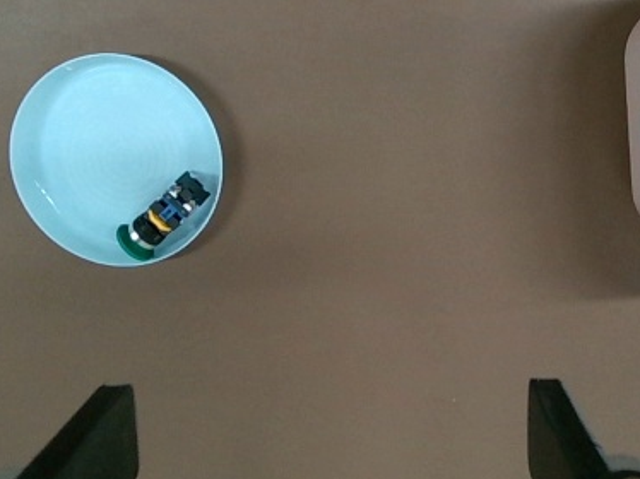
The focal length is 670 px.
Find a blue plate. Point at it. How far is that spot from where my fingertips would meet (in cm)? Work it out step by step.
Where the fingertips would meet: pixel (336, 393), depth ≈ 16.4 cm
Blue plate: pixel (108, 127), depth ≈ 57.4 cm
Ahead = object depth - fingertip depth = 57.4 - 16.4 = 41.0 cm
Right of the fingertips ≈ -22.4 cm
Down from the fingertips ≈ -7.6 cm
Total distance = sqrt(ahead^2 + right^2 + down^2) = sqrt(41.0^2 + (-22.4)^2 + (-7.6)^2) = 47.3 cm
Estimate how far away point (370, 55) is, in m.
0.553
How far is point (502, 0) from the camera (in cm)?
54.0
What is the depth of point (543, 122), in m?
0.556
